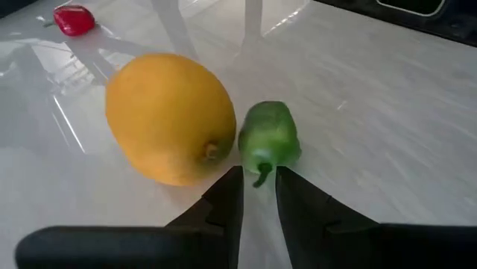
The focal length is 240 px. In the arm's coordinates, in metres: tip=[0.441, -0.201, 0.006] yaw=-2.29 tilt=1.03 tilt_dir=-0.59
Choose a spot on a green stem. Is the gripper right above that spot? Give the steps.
Green stem: pixel (264, 167)
Spot straight below the gripper: (262, 178)
Error right in the picture ~ 0.001 m
Error up in the picture ~ 0.003 m
Picture right, in the arm's axes = (cos(yaw), sin(yaw)) = (cos(-2.29), sin(-2.29)) = (-0.659, -0.752)
Picture up, in the arm's axes = (-sin(yaw), cos(yaw)) = (0.752, -0.659)
Move = error right * picture right + error up * picture up = 0.001 * (-0.659, -0.752) + 0.003 * (0.752, -0.659) = (0.002, -0.003) m
Goal = tip + move = (0.441, -0.201) + (0.002, -0.003) = (0.443, -0.204) m
Length of the move = sqrt(0.002**2 + (-0.003)**2) = 0.004 m
Lined up (within 0.02 m)? 0.004 < 0.02, so yes
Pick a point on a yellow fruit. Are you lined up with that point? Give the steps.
Yellow fruit: pixel (171, 115)
Spot straight below the gripper: (262, 178)
Error right in the picture ~ -0.028 m
Error up in the picture ~ 0.010 m
Picture right, in the arm's axes = (cos(yaw), sin(yaw)) = (cos(-2.29), sin(-2.29)) = (-0.659, -0.752)
Picture up, in the arm's axes = (-sin(yaw), cos(yaw)) = (0.752, -0.659)
Move = error right * picture right + error up * picture up = -0.028 * (-0.659, -0.752) + 0.010 * (0.752, -0.659) = (0.026, 0.014) m
Goal = tip + move = (0.441, -0.201) + (0.026, 0.014) = (0.467, -0.187) m
Length of the move = sqrt(0.026**2 + 0.014**2) = 0.030 m
Lined up (within 0.02 m)? 0.030 >= 0.02, so no
